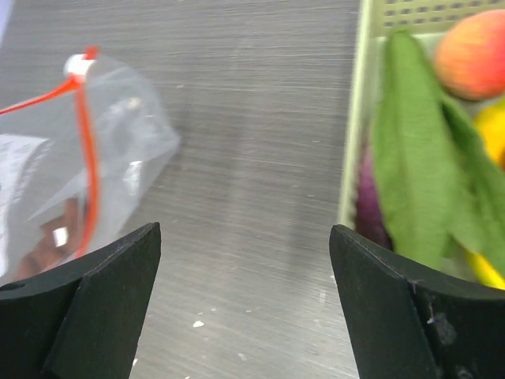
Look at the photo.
(1) fingers to the pale green basket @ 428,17 how far
I need it in m. No need to be exact. Leave out the unit.
Solution: 0.31
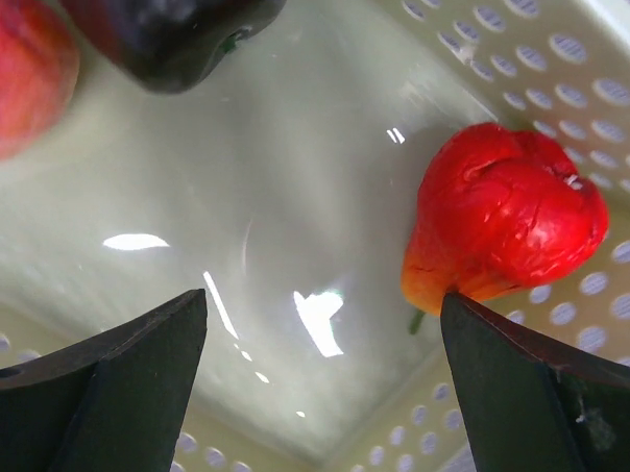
(2) fingers to the peach how far
I need it in m. No need to be exact. Leave out the unit.
Solution: 0.12
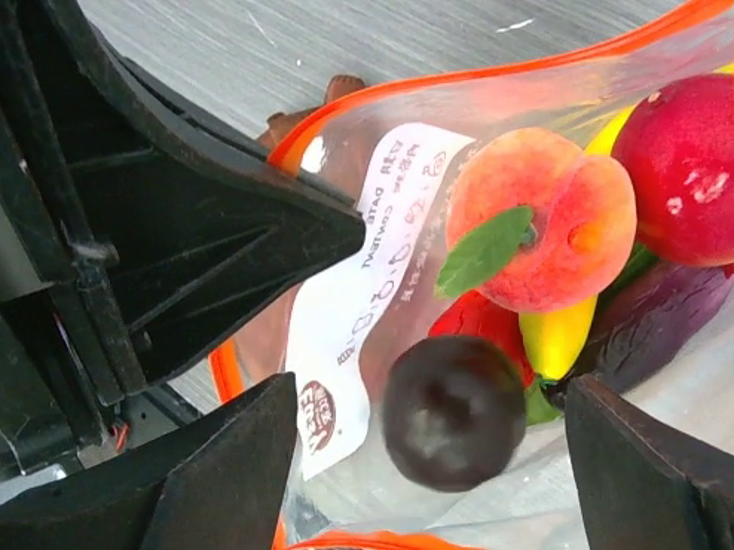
(3) fingers to the green leaf @ 486,248 how far
I need it in m. No need to be exact. Leave out the unit.
Solution: 0.08
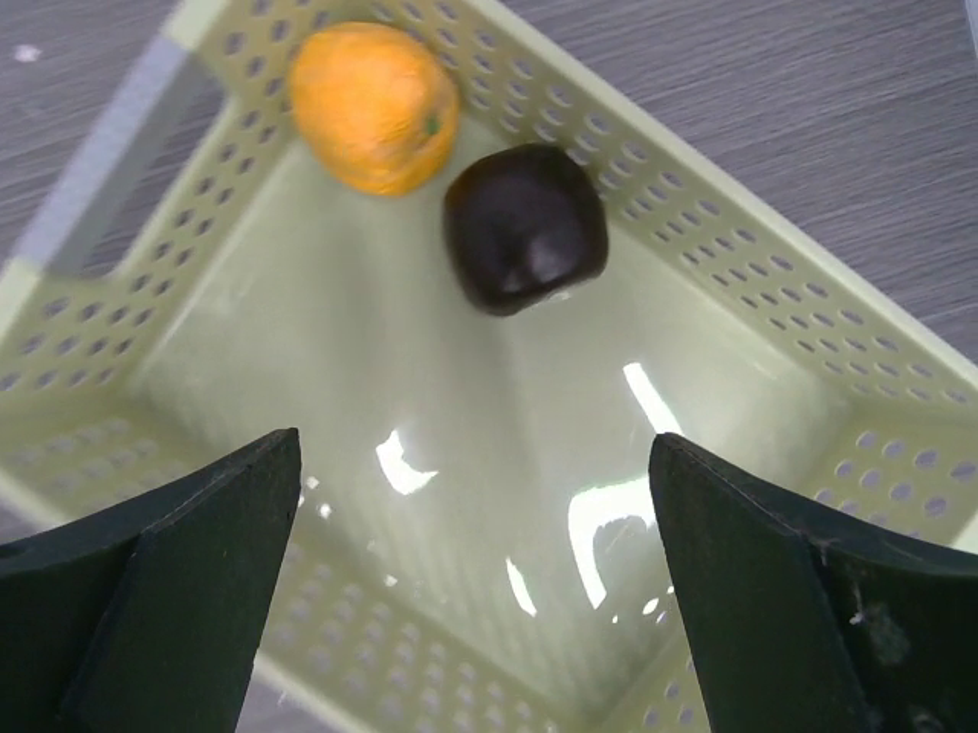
(4) fingers to the basket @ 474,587 how far
I need it in m. No need to be exact. Leave out the unit.
Solution: 0.14
